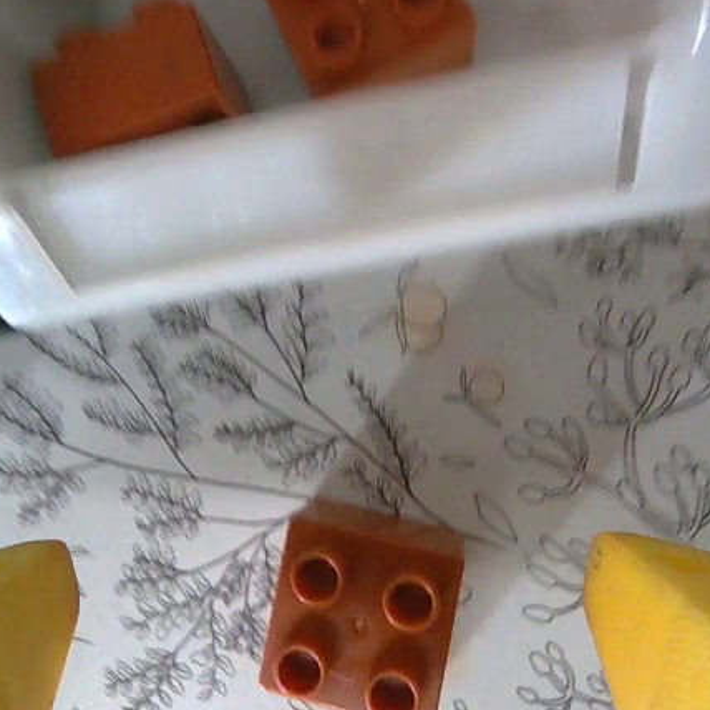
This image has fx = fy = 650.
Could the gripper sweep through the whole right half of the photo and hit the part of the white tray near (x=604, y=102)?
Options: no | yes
yes
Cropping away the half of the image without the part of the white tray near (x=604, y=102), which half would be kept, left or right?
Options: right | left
right
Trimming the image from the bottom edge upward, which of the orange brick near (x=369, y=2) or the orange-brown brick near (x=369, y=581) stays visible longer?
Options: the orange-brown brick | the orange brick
the orange brick
